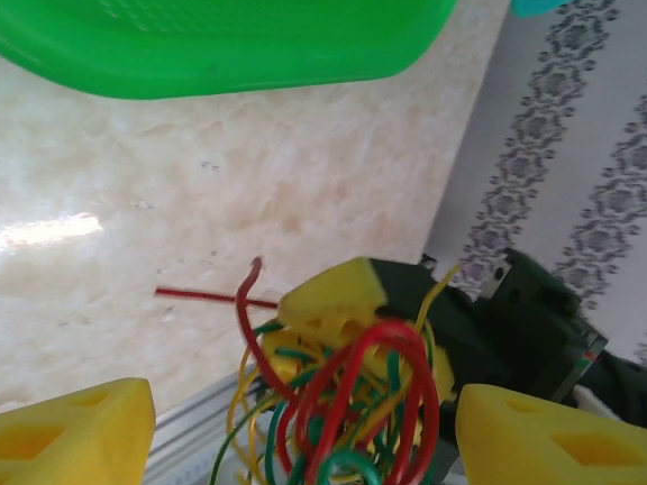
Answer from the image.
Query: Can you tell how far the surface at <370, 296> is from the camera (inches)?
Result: Its depth is about 5.8 in.
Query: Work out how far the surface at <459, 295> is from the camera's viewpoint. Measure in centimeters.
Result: Around 19.1 cm.
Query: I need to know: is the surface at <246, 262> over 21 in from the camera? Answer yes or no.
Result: No.
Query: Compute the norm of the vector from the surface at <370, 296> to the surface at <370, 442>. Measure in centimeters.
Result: Around 4.5 cm, point to point.
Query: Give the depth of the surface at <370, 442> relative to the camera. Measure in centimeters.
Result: The camera is 13.3 cm from the surface at <370, 442>.
